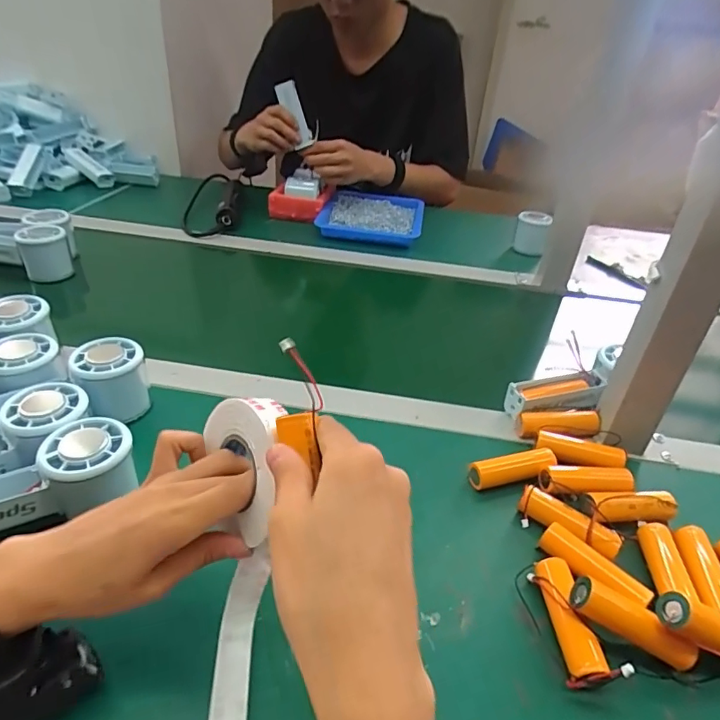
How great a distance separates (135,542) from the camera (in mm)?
241

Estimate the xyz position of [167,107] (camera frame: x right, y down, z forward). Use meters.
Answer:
(-0.393, -0.516, 1.029)

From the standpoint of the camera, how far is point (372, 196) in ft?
3.142

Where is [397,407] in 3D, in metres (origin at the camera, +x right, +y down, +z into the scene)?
(0.037, 0.046, 0.490)

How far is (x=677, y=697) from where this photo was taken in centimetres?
29.0

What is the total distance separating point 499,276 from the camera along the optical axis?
0.756 metres

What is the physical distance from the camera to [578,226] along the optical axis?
2.348ft

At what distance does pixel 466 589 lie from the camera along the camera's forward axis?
13.29 inches

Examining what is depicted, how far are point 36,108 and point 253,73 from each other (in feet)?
1.406

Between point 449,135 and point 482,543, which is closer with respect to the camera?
point 482,543

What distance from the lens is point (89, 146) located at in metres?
0.978

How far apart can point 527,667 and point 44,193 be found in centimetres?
105.3

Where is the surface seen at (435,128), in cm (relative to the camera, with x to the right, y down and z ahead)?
(15.1, -45.9, 100.2)

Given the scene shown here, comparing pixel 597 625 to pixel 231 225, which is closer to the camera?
pixel 597 625

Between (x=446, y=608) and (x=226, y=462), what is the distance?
6.76 inches

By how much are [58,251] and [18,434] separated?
370 mm

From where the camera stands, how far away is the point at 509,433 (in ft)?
1.528

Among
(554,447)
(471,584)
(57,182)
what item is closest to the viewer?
(471,584)

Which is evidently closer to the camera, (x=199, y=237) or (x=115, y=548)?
(x=115, y=548)

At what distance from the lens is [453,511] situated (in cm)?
38.7

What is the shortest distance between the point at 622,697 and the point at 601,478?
6.15 inches

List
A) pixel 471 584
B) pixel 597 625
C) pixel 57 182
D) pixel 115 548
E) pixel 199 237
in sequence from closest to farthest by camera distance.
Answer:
pixel 115 548, pixel 597 625, pixel 471 584, pixel 199 237, pixel 57 182

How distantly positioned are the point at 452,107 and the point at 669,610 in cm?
92.9
